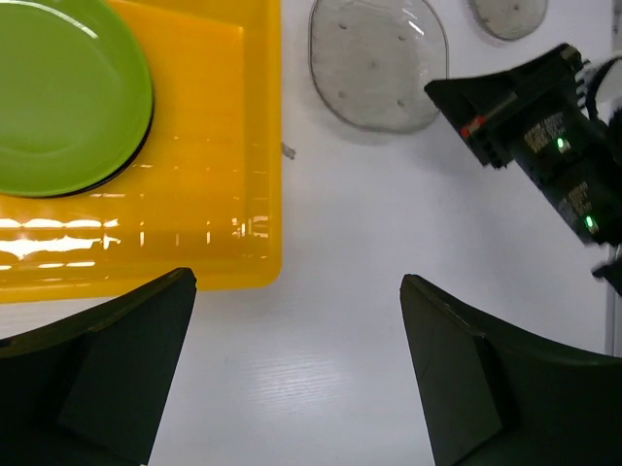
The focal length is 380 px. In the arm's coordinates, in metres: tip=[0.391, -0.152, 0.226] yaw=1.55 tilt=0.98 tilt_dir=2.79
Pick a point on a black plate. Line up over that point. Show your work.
Black plate: pixel (147, 135)
Spot straight below the gripper: (201, 259)
Gap right in the picture ≈ -0.049 m
Gap up in the picture ≈ 0.096 m
Picture right, in the arm's axes = (cos(yaw), sin(yaw)) = (cos(1.55), sin(1.55)) = (0.021, 1.000)
Picture up, in the arm's axes = (-sin(yaw), cos(yaw)) = (-1.000, 0.021)
Move = gap right · picture right + gap up · picture up = -0.049 · (0.021, 1.000) + 0.096 · (-1.000, 0.021) = (-0.097, -0.047) m
Goal = tip + move = (0.391, -0.152) + (-0.097, -0.047) = (0.294, -0.199) m
Distance to move = √((-0.097)² + (-0.047)²) = 0.108 m
Lined up before the move (within 0.02 m)? 0.108 ≥ 0.02, so no
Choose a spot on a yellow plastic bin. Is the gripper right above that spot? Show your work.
Yellow plastic bin: pixel (257, 175)
Spot straight below the gripper: (201, 259)
Gap right in the picture ≈ 0.038 m
Gap up in the picture ≈ 0.073 m
Picture right, in the arm's axes = (cos(yaw), sin(yaw)) = (cos(1.55), sin(1.55)) = (0.021, 1.000)
Picture up, in the arm's axes = (-sin(yaw), cos(yaw)) = (-1.000, 0.021)
Move = gap right · picture right + gap up · picture up = 0.038 · (0.021, 1.000) + 0.073 · (-1.000, 0.021) = (-0.072, 0.040) m
Goal = tip + move = (0.391, -0.152) + (-0.072, 0.040) = (0.319, -0.112) m
Distance to move = √((-0.072)² + 0.040²) = 0.082 m
Lined up (within 0.02 m)? 0.082 ≥ 0.02, so no
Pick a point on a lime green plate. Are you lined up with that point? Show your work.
Lime green plate: pixel (68, 97)
Spot straight below the gripper: (201, 259)
Gap right in the picture ≈ -0.101 m
Gap up in the picture ≈ 0.117 m
Picture right, in the arm's axes = (cos(yaw), sin(yaw)) = (cos(1.55), sin(1.55)) = (0.021, 1.000)
Picture up, in the arm's axes = (-sin(yaw), cos(yaw)) = (-1.000, 0.021)
Move = gap right · picture right + gap up · picture up = -0.101 · (0.021, 1.000) + 0.117 · (-1.000, 0.021) = (-0.119, -0.099) m
Goal = tip + move = (0.391, -0.152) + (-0.119, -0.099) = (0.272, -0.251) m
Distance to move = √((-0.119)² + (-0.099)²) = 0.155 m
Lined up (within 0.02 m)? 0.155 ≥ 0.02, so no
